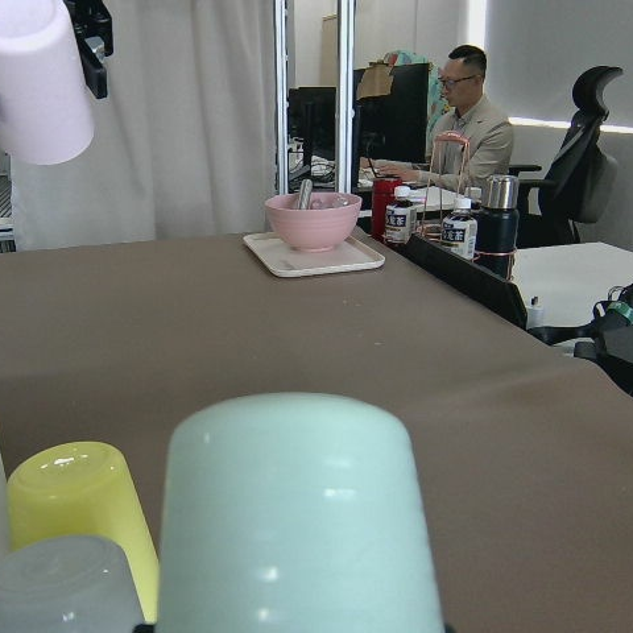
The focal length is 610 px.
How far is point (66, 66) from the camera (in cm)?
41.9
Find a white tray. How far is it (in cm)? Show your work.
Location: (352, 256)
Edge pixels: (255, 253), (384, 260)
Apparent span = √((384 − 255)² + (260 − 253)²) = 129 px
Physical span ≈ 25.8 cm
Distance from the camera = focal length × physical span / apparent span = 610 × 25.8 / 129 = 122.0 cm
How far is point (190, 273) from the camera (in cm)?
115.3
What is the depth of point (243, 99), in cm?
187.7
